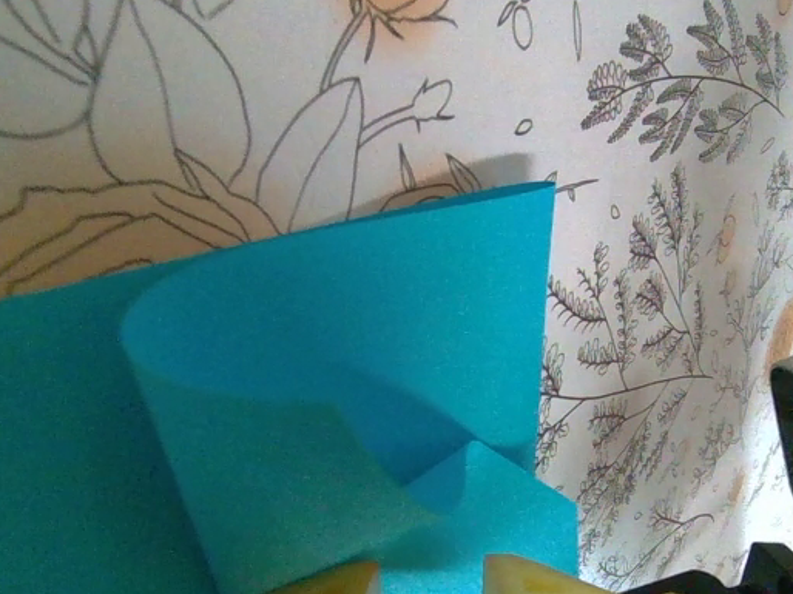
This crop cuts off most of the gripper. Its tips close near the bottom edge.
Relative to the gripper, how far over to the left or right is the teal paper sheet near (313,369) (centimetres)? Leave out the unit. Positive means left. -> +1.4
